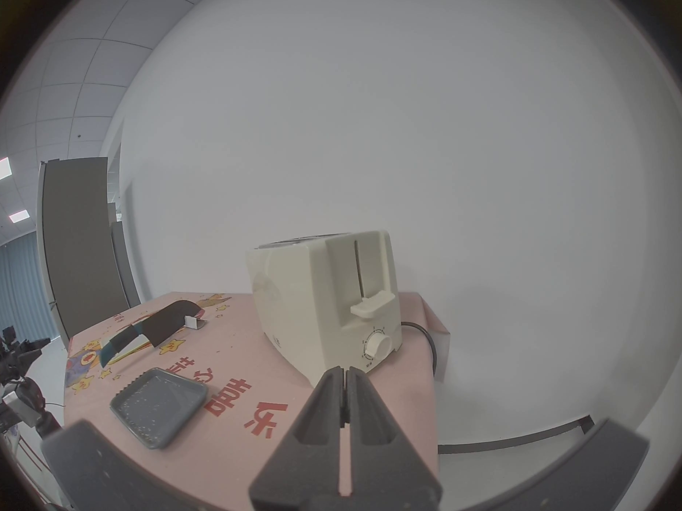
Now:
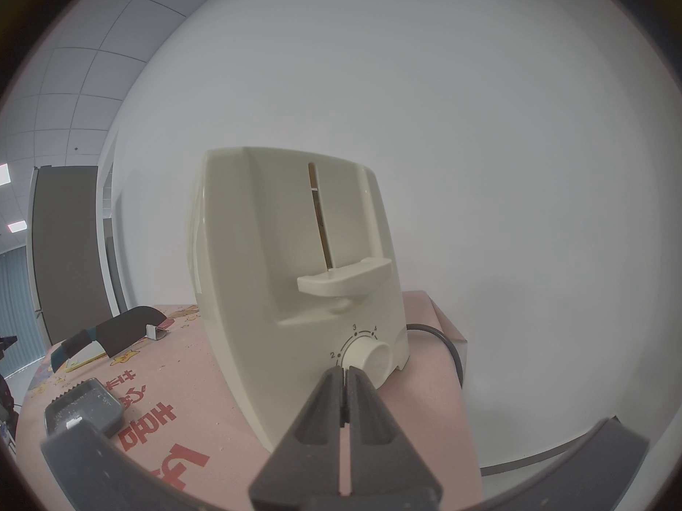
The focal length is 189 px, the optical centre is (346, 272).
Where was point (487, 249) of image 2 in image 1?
[470, 264]
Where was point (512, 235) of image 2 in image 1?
[492, 254]
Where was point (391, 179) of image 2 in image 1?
[398, 202]
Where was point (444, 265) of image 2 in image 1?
[435, 274]
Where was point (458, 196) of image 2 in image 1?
[451, 220]
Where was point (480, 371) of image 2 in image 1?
[460, 358]
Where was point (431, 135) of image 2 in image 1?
[435, 167]
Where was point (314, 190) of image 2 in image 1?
[357, 258]
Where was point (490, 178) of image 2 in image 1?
[480, 207]
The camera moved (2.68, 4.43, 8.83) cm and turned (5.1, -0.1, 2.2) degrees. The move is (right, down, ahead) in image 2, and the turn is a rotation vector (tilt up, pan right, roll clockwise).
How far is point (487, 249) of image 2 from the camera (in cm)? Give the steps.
Match in image 1: (470, 264)
Lens distortion: too large to triangulate
Depth by eye ≈ 27.9 cm
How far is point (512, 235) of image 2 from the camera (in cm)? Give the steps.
Match in image 1: (492, 254)
Lens distortion: too large to triangulate
Depth by eye ≈ 25.8 cm
